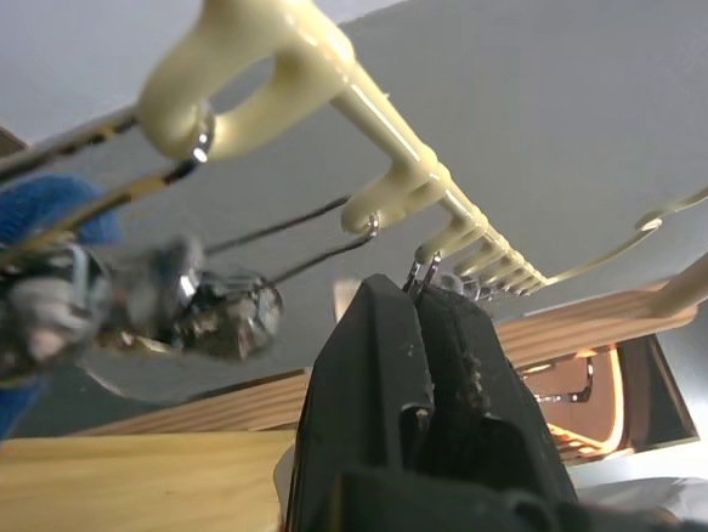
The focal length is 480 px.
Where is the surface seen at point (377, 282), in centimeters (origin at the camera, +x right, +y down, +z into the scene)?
(0.4, 0.3, 8.5)

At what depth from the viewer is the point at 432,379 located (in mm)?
71

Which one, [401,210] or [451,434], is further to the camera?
[401,210]

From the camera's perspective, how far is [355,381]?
0.214 ft

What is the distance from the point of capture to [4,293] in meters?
0.097

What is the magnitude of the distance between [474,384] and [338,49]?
2.27 inches

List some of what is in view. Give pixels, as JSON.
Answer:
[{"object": "small silver clip", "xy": [422, 272]}]

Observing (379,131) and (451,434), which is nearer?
(451,434)

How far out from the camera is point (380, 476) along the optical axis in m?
0.047

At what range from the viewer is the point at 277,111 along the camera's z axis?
0.281 feet

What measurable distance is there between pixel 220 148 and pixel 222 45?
0.076 feet

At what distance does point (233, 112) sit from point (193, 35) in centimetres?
1.9

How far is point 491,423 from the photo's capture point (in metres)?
0.062

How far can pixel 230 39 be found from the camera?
0.070 meters

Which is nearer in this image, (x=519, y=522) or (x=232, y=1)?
(x=519, y=522)

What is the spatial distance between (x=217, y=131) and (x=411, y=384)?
0.058 m

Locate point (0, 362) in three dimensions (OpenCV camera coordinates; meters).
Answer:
(-0.071, 0.019, 0.096)

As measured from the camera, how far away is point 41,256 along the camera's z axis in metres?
0.101
